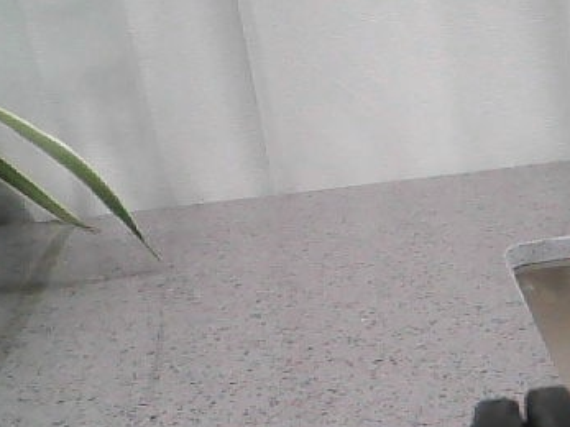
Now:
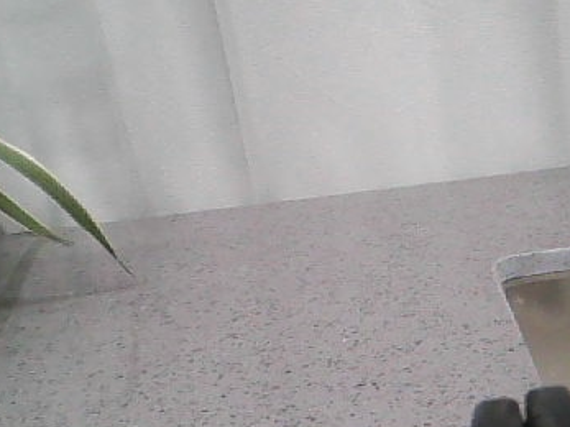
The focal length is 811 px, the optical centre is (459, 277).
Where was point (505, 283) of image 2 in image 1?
[515, 269]
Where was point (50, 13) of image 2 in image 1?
[79, 9]
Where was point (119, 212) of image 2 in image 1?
[144, 201]
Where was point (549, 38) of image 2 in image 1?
[560, 34]
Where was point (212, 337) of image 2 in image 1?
[237, 317]
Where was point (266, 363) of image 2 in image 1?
[289, 341]
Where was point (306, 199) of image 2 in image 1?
[323, 190]
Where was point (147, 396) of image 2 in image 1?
[177, 370]
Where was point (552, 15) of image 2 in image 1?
[563, 12]
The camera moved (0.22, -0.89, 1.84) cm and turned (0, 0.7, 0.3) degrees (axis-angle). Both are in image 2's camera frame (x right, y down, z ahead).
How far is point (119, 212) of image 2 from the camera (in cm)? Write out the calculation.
In image 1: (144, 201)
Lens distortion: small
Without the rotation = (144, 201) rotated by (0, -0.7, -0.3) degrees = (132, 202)
Shift in x = 132 - 119 = 13 px
Pixels from centre = 132 - 459 = -327 px
Depth = (focal length * move right - pixels from centre * move ahead) / shift = (811 * 0.22 - (-327) * 1.84) / 13 = (178.42 - (-601.68)) / 13 = 780.1 / 13 = 60.0 cm
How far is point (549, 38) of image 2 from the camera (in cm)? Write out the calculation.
In image 1: (560, 34)
Lens distortion: small
Without the rotation = (560, 34) rotated by (0, -0.7, -0.3) degrees = (549, 34)
Shift in y = 34 - 38 = -4 px, too small to triangulate
Estimated depth: about 59.7 cm
